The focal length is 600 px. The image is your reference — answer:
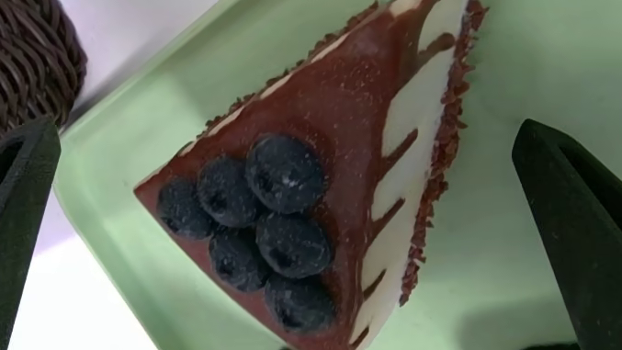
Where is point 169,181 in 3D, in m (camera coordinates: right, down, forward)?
(-0.032, 0.001, 0.133)

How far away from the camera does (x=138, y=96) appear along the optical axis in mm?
202

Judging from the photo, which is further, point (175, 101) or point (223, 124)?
point (175, 101)

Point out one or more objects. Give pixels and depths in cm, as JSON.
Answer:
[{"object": "cake", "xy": [337, 172], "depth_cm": 10.9}]

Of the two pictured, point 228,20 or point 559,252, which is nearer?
point 559,252

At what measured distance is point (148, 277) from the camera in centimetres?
26.5

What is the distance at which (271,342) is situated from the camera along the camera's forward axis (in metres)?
0.234

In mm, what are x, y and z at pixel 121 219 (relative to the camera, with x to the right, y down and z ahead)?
(-83, 19, 253)

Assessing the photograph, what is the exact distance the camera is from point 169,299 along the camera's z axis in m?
0.264

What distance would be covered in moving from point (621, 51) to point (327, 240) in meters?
0.065

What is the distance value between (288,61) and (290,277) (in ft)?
0.212

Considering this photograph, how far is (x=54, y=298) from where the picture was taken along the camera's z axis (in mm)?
359

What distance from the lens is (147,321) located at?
0.268m

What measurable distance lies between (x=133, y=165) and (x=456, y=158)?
5.13 inches

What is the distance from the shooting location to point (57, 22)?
0.656ft

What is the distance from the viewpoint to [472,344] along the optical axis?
0.176m

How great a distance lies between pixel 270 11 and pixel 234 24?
13mm

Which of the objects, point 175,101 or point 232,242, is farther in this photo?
point 175,101
